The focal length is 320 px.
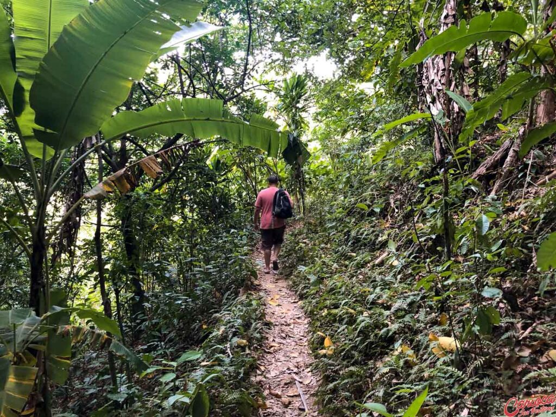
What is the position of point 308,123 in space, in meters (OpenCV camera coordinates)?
(1.00, -2.76, 10.45)

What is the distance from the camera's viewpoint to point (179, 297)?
199 inches

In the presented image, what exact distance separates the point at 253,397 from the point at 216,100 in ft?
9.71

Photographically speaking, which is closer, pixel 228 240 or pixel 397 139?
pixel 397 139

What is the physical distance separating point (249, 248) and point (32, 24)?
5446mm

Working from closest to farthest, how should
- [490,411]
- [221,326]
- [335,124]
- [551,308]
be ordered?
[490,411], [551,308], [221,326], [335,124]

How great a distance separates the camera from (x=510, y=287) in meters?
2.69

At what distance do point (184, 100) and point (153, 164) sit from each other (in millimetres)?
789

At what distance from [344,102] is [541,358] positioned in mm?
7000

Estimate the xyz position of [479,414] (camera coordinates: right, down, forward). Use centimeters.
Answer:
(126, 129, 201)

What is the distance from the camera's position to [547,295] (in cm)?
253

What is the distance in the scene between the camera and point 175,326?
4.93m

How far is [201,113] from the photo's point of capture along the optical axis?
3262 mm

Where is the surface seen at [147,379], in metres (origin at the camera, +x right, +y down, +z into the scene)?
(-1.60, 2.10, 3.94)

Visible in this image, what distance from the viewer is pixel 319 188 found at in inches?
377

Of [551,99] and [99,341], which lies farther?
[551,99]

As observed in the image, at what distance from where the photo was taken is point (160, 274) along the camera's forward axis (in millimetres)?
5129

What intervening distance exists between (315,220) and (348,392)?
5.70 metres

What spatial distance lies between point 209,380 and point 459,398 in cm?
205

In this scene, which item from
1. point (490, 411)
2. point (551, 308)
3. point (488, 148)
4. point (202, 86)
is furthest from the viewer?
point (202, 86)

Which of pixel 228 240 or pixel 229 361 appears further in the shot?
pixel 228 240

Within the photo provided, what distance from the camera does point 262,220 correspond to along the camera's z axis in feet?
21.6

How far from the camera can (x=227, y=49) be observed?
7000 mm
